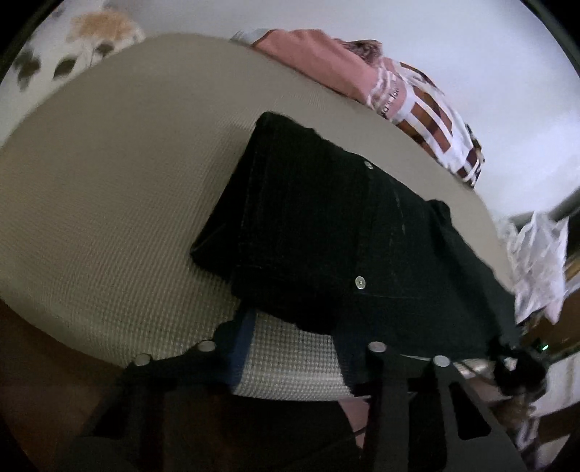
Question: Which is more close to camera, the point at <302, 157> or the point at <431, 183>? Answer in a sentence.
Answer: The point at <302, 157> is in front.

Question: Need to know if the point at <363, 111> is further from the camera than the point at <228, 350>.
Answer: yes

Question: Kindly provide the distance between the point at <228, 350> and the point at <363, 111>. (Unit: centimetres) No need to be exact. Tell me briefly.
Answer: About 48 cm.

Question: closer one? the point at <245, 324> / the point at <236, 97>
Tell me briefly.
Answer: Closer: the point at <245, 324>

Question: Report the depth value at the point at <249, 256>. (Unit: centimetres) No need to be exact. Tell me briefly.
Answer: Estimated at 12 cm.

